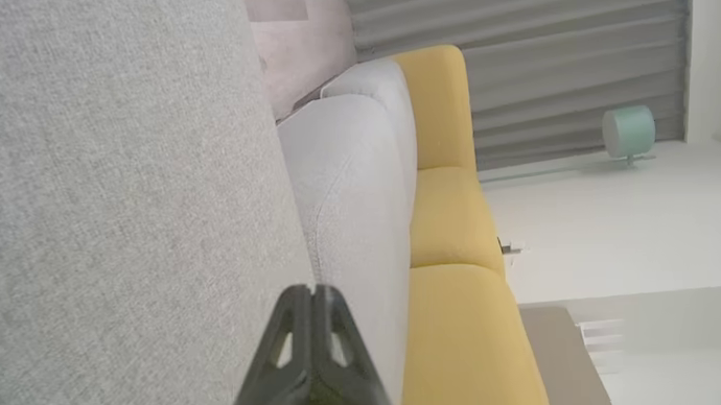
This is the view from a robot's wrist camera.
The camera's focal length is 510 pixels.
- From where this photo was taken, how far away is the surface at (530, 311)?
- 1.98 metres
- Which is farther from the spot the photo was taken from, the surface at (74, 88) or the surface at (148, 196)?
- the surface at (148, 196)
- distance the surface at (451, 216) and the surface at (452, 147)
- 0.81 metres
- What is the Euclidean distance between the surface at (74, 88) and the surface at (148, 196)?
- 0.05 metres
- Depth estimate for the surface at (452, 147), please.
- 2.88 metres
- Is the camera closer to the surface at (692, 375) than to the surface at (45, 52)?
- no
